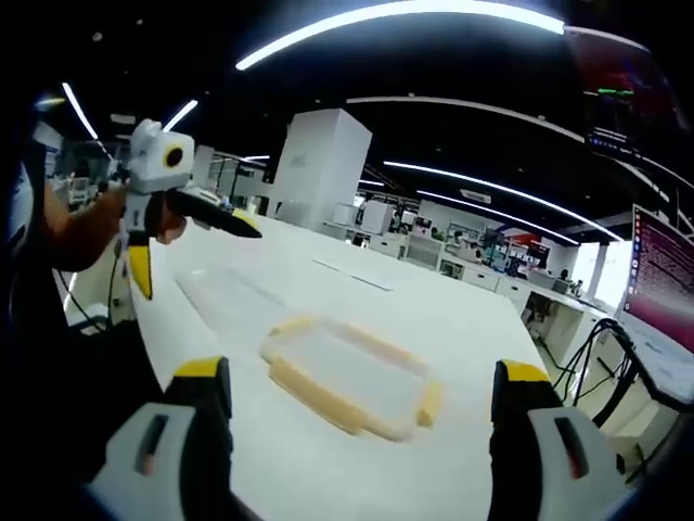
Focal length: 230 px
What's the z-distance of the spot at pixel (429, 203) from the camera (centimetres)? 582.4 centimetres
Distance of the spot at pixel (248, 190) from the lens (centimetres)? 471.6 centimetres
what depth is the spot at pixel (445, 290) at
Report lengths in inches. 31.4 inches
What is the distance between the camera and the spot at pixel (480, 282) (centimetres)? 215.7 centimetres
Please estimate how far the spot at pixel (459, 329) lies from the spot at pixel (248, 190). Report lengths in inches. 213.2 inches
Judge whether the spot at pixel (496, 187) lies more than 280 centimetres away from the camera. Yes
